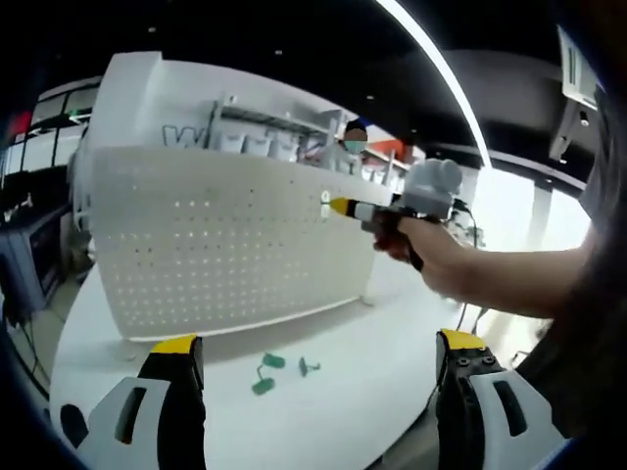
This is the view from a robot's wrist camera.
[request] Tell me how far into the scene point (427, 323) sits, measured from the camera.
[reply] Around 0.554 m.
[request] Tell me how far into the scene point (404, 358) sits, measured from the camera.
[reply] Around 0.403 m.
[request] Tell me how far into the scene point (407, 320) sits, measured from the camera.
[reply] Around 0.565 m.
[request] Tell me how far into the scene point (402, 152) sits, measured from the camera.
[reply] Around 4.320 m.
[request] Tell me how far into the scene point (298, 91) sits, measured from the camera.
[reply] Around 2.614 m.
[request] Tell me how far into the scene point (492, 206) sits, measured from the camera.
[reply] Around 3.774 m.
